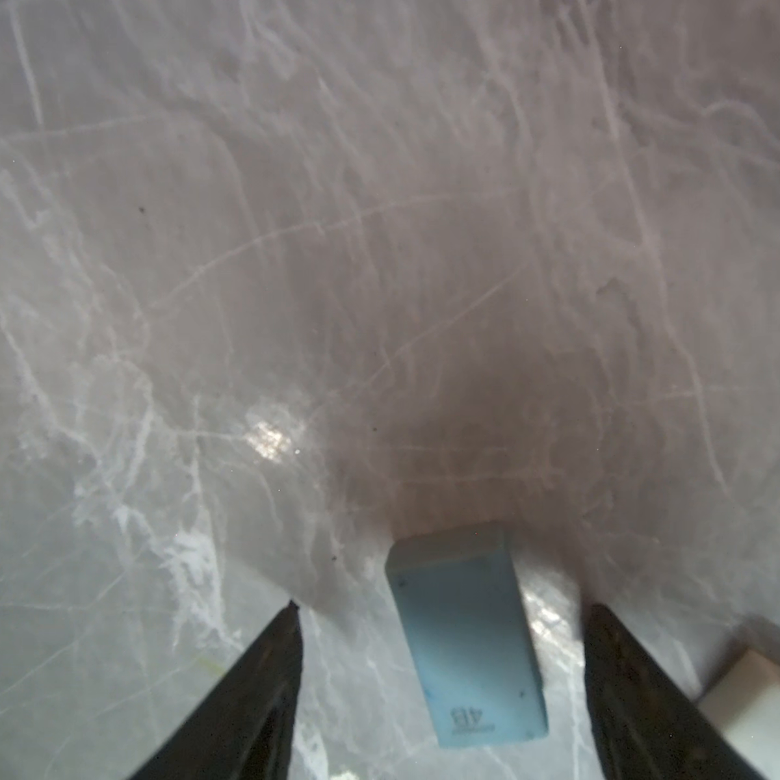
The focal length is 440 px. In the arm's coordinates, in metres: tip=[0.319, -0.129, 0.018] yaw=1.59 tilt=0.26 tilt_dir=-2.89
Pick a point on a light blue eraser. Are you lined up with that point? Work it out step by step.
Light blue eraser: pixel (468, 635)
Where the gripper would land: (447, 630)
Offset right in the image: about 0.005 m
Offset up in the image: about 0.003 m
Image right, in the arm's axes = (cos(yaw), sin(yaw)) = (cos(1.59), sin(1.59)) = (-0.019, 1.000)
Image up, in the arm's axes = (-sin(yaw), cos(yaw)) = (-1.000, -0.019)
Move = offset right * image right + offset up * image up = 0.005 * (-0.019, 1.000) + 0.003 * (-1.000, -0.019) = (-0.003, 0.005) m
New position = tip + move = (0.319, -0.129) + (-0.003, 0.005) = (0.316, -0.124) m
Distance to move = sqrt((-0.003)^2 + 0.005^2) = 0.006 m
Lined up (within 0.02 m)? 0.006 < 0.02, so yes
